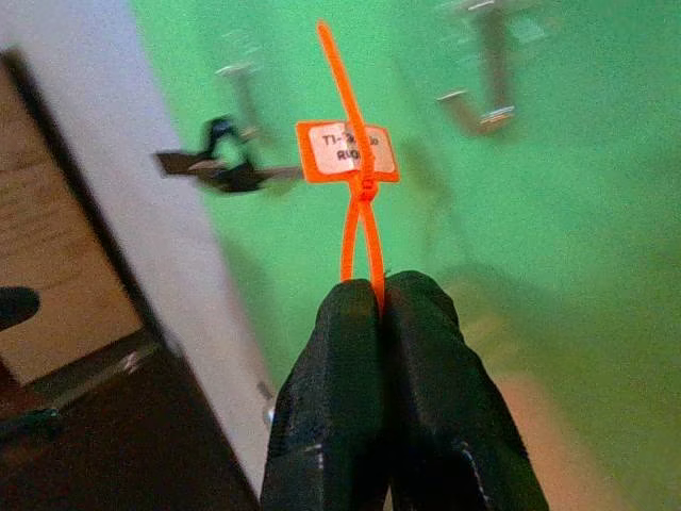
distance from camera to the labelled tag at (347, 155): 0.104 m
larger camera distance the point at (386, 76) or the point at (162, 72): the point at (162, 72)
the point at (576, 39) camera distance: 0.078 m
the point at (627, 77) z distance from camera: 0.074 m
